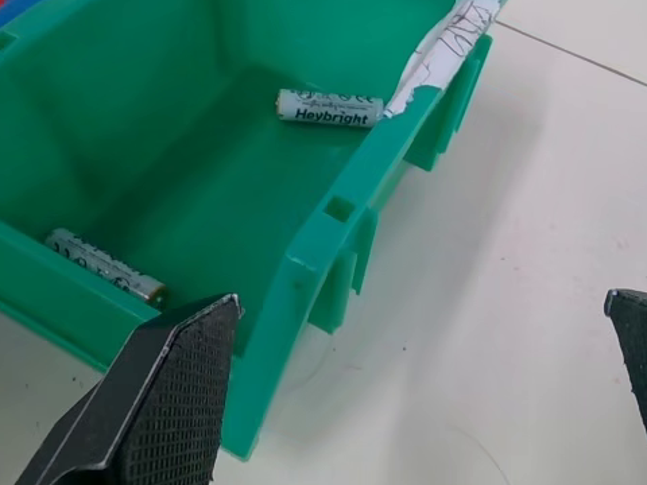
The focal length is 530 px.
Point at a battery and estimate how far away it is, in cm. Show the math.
Position in the image: (152, 290)
Endpoints: (49, 234), (165, 299)
Apparent size = √((165 - 49)² + (299 - 234)²) = 133 px
Real size ≈ 4.9 cm
Depth = focal length × real size / apparent size = 530 × 4.9 / 133 = 19.5 cm
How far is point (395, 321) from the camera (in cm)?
21.5
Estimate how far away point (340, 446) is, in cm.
18.7
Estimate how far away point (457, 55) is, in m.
0.188
